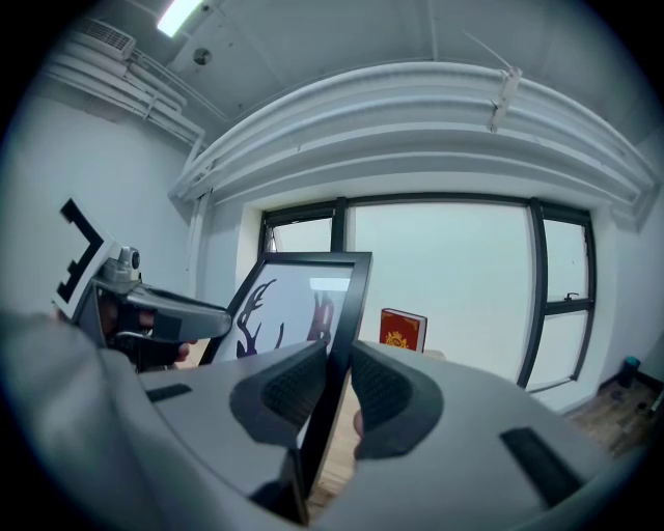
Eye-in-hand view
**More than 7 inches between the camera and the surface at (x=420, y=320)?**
yes

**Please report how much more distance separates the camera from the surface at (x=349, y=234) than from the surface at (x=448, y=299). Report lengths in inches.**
12.0

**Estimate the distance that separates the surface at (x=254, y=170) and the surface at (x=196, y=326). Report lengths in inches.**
61.3

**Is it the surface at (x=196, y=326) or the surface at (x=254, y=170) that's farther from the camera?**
surface at (x=254, y=170)

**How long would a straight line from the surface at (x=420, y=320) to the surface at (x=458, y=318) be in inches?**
34.7

